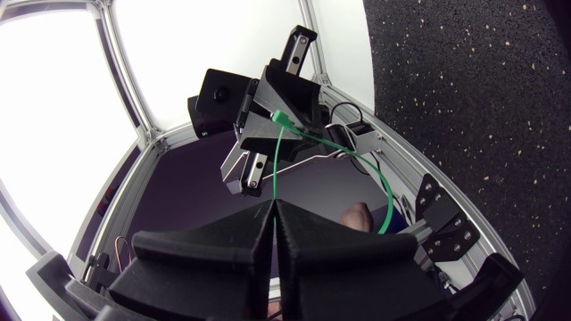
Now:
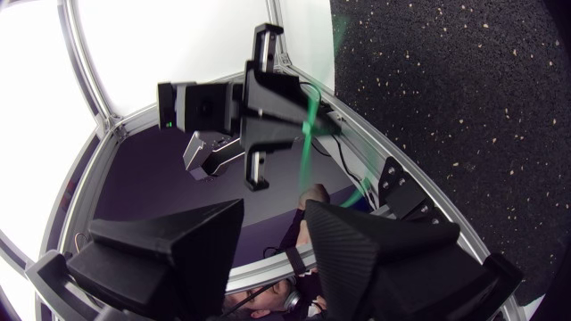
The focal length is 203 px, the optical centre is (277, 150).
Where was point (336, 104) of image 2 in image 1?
[376, 124]
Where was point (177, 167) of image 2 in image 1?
[215, 180]
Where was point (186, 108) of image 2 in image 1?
moved
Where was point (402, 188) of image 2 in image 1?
[438, 203]
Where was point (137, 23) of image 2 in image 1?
[179, 41]
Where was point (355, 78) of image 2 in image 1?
[394, 99]
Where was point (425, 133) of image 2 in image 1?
[459, 149]
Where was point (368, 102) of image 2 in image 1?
[407, 121]
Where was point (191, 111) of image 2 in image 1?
moved
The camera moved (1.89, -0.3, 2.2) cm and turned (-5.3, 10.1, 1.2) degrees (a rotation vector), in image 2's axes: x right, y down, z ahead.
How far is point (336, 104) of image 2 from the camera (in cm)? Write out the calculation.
Match in image 1: (376, 124)
Lens distortion: too large to triangulate
Depth ≈ 44.4 cm
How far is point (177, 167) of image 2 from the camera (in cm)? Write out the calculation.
Match in image 1: (215, 180)
Lens distortion: too large to triangulate
Depth ≈ 160.1 cm
